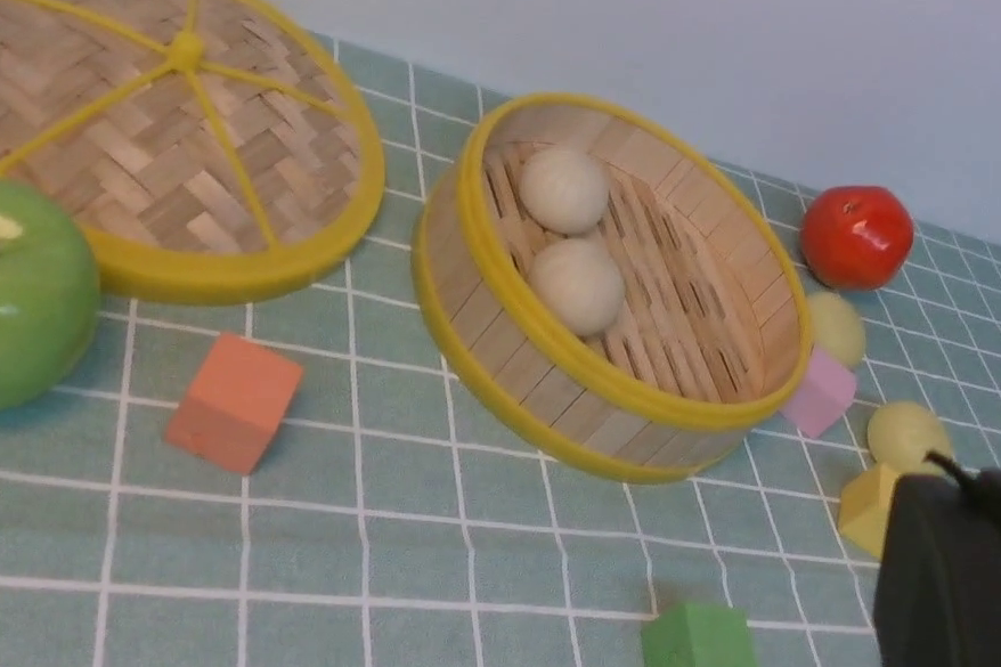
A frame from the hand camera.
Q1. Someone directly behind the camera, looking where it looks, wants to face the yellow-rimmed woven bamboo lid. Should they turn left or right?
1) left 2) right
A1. 1

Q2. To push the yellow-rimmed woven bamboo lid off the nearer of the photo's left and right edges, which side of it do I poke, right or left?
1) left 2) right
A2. 2

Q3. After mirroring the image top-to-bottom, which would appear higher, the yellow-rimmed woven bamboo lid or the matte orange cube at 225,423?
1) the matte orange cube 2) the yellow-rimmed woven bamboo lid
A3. 1

